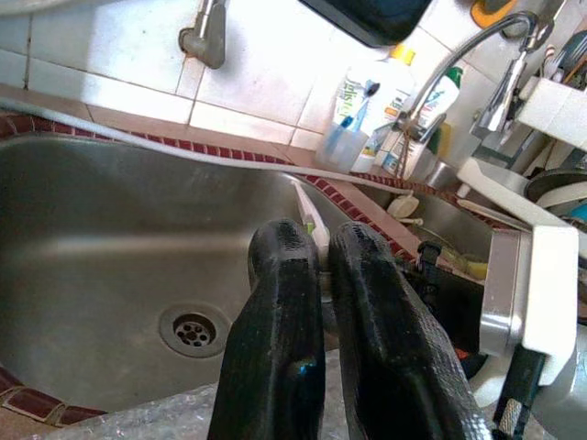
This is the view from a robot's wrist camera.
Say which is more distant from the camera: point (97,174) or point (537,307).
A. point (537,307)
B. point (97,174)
B. point (97,174)

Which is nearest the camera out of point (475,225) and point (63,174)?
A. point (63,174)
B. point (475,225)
A. point (63,174)

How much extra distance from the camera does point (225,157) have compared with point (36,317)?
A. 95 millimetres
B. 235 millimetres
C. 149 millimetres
C. 149 millimetres

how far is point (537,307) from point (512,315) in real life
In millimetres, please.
8 millimetres.

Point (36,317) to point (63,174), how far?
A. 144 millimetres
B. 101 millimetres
A. 144 millimetres

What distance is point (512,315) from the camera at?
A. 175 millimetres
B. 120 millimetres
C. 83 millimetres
B. 120 millimetres

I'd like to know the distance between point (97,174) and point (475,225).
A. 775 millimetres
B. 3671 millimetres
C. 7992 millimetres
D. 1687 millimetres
A. 775 millimetres

